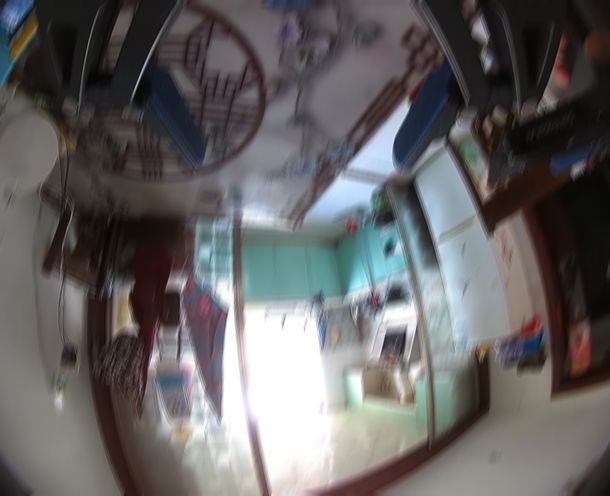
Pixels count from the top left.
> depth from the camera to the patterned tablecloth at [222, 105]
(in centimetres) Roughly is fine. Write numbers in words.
thirty-six centimetres
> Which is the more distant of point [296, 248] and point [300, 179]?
point [296, 248]
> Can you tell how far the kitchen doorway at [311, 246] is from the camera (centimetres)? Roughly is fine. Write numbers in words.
three hundred ten centimetres
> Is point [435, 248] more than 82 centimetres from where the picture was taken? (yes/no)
yes
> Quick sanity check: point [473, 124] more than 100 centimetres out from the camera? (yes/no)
no
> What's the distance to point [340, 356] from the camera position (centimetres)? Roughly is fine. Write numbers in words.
three hundred twenty-five centimetres
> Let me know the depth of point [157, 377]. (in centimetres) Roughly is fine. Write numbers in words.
eighty centimetres
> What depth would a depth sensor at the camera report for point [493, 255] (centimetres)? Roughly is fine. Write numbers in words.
one hundred twenty-six centimetres
